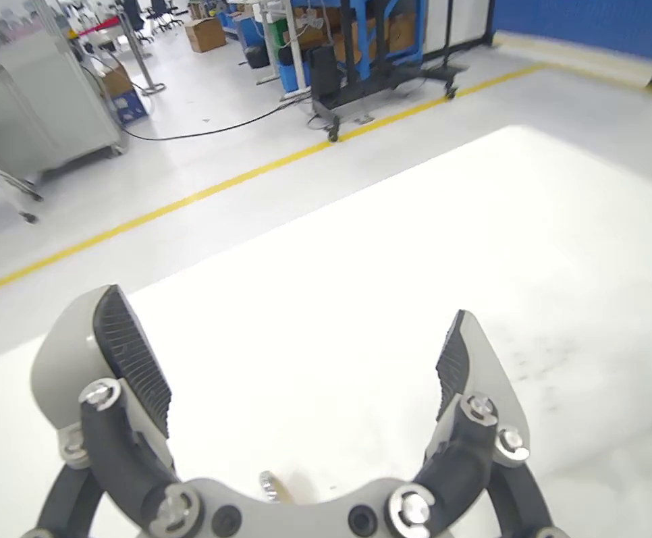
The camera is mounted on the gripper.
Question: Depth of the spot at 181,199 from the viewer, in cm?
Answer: 200.0 cm

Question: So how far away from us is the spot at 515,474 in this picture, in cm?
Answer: 7.9 cm

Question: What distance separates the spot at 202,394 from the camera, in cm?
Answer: 31.4 cm

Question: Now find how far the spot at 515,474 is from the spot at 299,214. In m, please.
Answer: 1.647 m

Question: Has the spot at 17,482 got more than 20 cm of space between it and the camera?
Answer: yep

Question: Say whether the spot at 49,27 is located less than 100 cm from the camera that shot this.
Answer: nope

